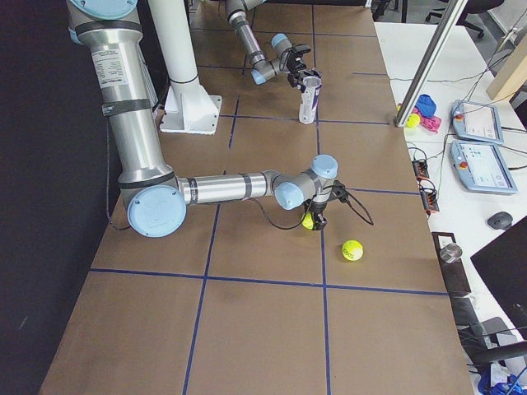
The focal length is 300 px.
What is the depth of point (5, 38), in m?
0.708
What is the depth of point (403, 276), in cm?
102.8
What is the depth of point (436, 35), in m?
1.105
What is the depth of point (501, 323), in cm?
103.3
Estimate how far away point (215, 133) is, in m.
1.410
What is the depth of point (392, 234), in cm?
111.7
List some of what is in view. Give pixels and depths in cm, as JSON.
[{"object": "yellow tennis ball", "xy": [352, 249], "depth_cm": 101.8}, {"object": "aluminium frame post", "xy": [445, 30], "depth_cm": 105.9}, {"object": "black computer mouse", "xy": [501, 220], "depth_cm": 124.4}, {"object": "yellow ball on desk", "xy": [414, 120], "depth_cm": 154.8}, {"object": "silver metal cup", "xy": [450, 253], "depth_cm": 108.8}, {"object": "blue cloth", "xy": [425, 104], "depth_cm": 168.1}]
